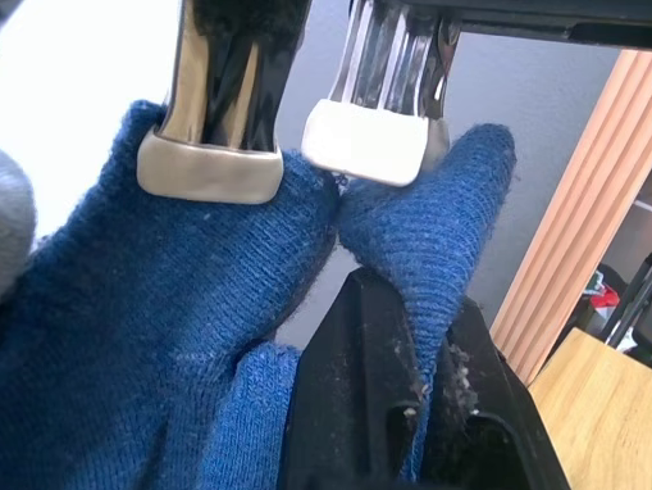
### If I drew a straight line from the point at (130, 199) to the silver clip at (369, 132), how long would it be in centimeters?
Approximately 4.0 cm.

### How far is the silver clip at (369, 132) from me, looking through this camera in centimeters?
Estimated at 8.5 cm.

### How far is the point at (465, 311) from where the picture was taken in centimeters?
Somewhere near 7.7 cm.

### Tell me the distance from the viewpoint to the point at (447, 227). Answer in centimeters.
I'd estimate 7.7 cm.

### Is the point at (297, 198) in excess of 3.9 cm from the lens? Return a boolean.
True

